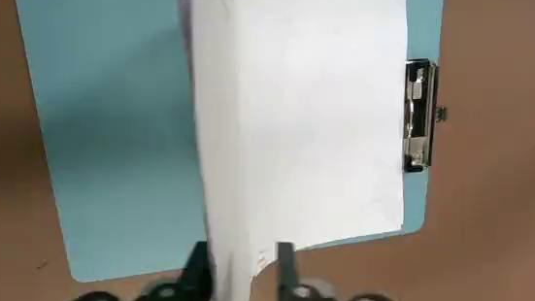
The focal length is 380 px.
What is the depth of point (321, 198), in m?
0.324
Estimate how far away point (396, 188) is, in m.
0.338
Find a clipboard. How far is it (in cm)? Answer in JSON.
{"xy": [110, 124], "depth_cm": 27.3}
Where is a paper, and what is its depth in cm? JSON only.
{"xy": [315, 115], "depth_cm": 30.4}
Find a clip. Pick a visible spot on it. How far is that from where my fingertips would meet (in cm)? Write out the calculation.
Where the fingertips would meet: pixel (246, 262), depth: about 15.6 cm
Clip: pixel (419, 115), depth: about 32.1 cm
Ahead = object depth - fingertip depth = 32.1 - 15.6 = 16.5 cm
Right of the fingertips: about 13.9 cm
Down from the fingertips: about -7.2 cm
Total distance = sqrt(ahead^2 + right^2 + down^2) = sqrt(16.5^2 + 13.9^2 + (-7.2)^2) = 22.7 cm
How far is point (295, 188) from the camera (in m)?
0.317
